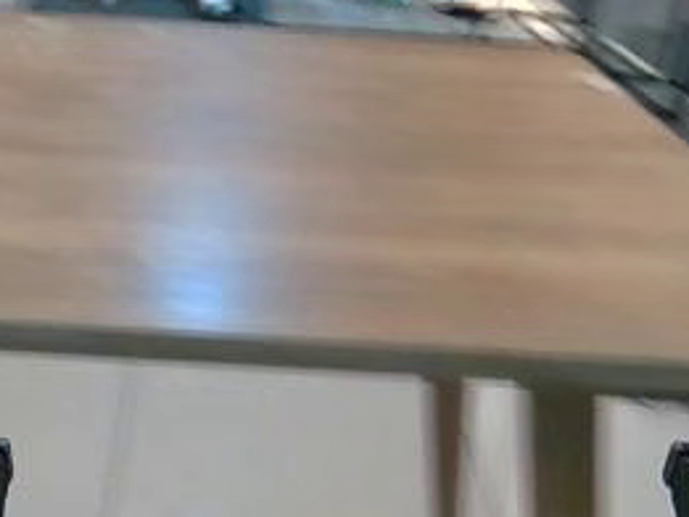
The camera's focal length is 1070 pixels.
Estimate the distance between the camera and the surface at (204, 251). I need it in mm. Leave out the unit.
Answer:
510
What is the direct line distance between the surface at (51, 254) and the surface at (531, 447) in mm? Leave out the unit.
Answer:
270
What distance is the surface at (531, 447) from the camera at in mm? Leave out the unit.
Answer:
576
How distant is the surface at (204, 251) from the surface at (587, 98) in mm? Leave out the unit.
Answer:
446
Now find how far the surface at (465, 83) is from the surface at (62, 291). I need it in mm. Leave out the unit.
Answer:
485
